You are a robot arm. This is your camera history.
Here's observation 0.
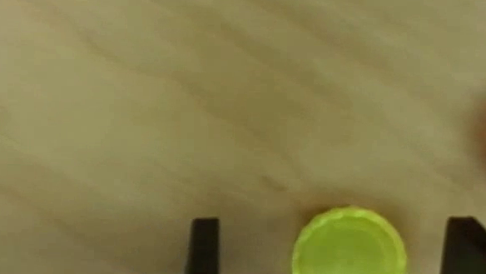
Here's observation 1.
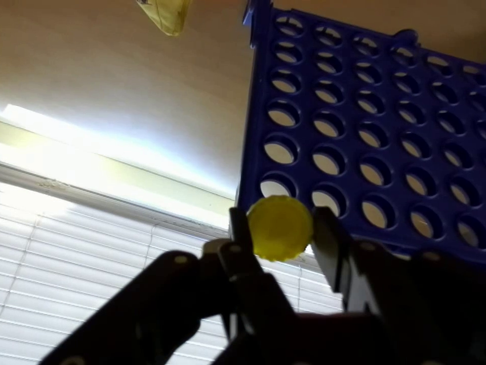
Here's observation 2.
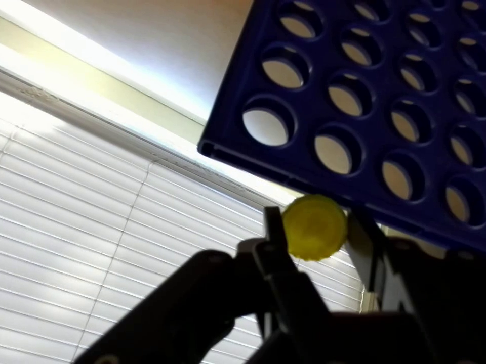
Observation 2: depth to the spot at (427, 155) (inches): 6.7
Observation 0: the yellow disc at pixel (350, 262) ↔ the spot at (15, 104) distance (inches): 4.1
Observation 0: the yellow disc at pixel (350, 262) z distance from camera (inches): 6.7
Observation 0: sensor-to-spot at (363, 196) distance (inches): 6.7
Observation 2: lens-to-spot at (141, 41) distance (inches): 19.9
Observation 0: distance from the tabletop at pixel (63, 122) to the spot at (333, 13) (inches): 3.1
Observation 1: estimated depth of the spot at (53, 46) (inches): 17.8
